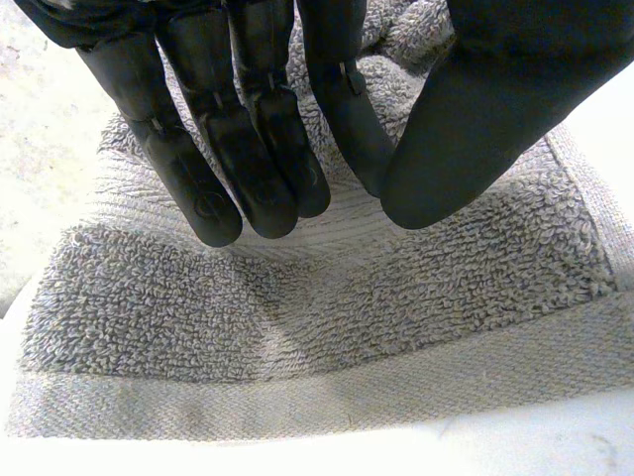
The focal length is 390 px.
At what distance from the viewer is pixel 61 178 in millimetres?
499

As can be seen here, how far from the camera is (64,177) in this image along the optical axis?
1.641 feet

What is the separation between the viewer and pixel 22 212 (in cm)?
49.1

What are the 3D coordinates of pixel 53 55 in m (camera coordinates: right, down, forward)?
(-0.310, -0.219, 0.452)

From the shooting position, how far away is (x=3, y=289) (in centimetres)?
51.0

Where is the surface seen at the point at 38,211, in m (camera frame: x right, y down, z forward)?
(-0.363, -0.038, 0.499)

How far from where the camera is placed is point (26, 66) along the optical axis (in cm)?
44.4

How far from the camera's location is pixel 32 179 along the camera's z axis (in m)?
0.484

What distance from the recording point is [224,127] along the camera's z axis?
124 mm

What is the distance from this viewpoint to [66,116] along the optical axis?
479 millimetres

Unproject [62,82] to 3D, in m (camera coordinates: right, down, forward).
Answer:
(-0.308, -0.192, 0.465)

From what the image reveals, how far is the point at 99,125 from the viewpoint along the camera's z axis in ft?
1.636
